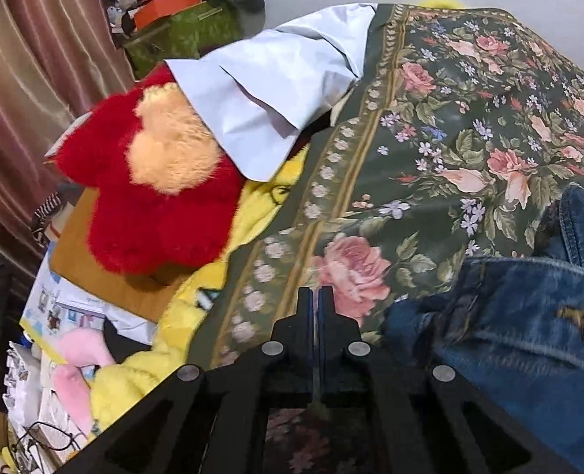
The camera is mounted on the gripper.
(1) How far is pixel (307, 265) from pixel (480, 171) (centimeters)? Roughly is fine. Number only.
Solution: 19
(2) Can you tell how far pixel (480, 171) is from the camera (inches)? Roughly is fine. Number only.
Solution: 8
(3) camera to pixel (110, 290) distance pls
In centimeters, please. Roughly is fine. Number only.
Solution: 29
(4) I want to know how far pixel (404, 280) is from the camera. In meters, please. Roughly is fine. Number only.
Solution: 0.16
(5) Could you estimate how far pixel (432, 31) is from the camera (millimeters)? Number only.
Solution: 298
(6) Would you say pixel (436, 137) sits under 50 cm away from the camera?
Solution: yes
